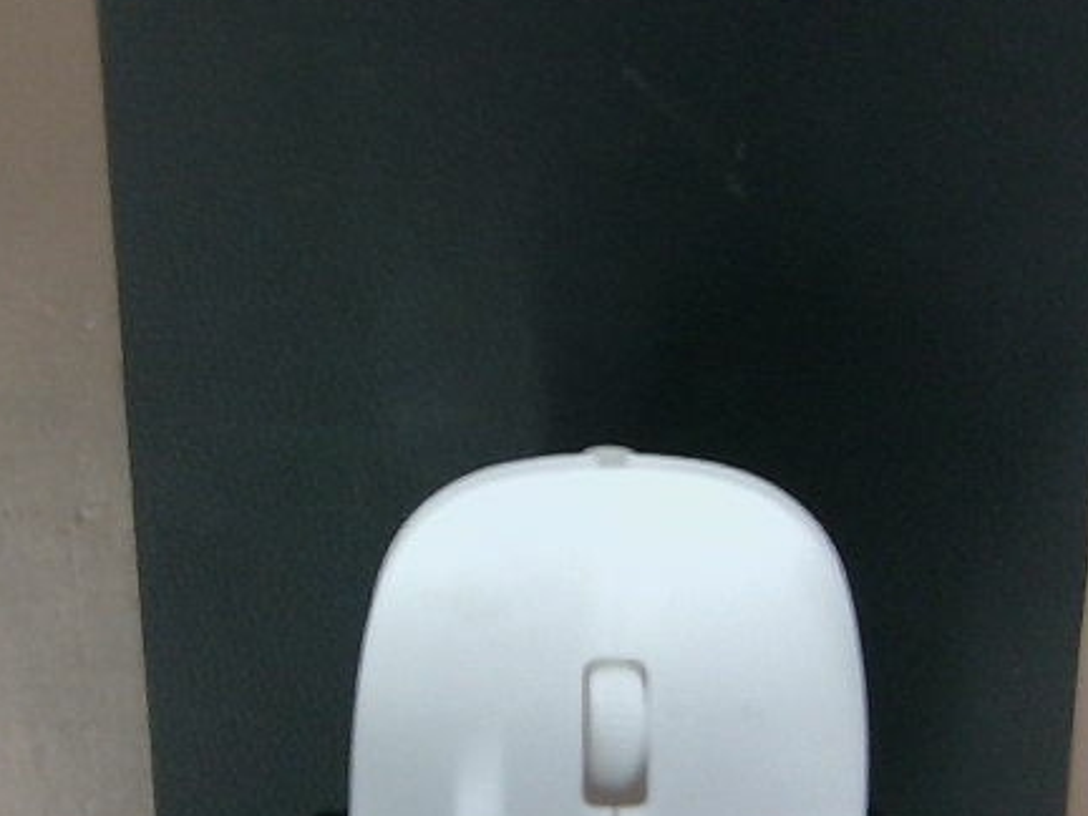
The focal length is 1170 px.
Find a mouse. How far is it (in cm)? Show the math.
Pixel: (608, 784)
Edges: (351, 748), (865, 748)
Apparent size = 865 - 351 = 514 px
Physical size ≈ 6.0 cm
Distance = focal length * physical size / apparent size = 1170 * 6.0 / 514 = 13.7 cm
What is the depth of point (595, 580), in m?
0.132
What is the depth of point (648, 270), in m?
0.191
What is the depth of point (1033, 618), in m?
0.206
